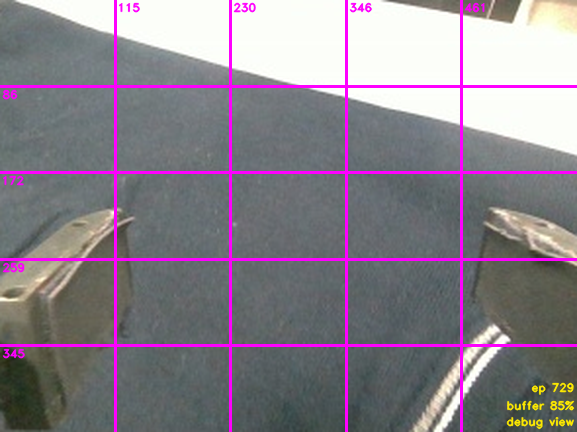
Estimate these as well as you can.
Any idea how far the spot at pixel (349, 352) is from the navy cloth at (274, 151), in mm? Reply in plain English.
About 125mm, straight-line.
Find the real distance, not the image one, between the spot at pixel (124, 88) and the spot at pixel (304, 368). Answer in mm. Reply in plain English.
About 238mm, straight-line.
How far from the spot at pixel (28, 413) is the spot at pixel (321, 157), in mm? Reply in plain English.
Looks like 189mm.
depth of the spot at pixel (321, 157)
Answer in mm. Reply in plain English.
About 234mm.
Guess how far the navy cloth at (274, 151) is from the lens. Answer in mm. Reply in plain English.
Depth: 239mm.
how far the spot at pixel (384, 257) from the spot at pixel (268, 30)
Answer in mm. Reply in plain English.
Best guess: 287mm.
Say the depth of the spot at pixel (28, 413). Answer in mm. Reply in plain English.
Roughly 66mm.
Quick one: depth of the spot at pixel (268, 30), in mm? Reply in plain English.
It's roughly 392mm from the lens.
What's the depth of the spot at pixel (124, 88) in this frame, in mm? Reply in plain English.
It's about 294mm away.
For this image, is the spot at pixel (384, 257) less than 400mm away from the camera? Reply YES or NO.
YES
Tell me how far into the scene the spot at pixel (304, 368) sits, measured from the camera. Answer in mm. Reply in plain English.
It's 148mm away.
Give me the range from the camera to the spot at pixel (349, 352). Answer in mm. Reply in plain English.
Roughly 152mm.
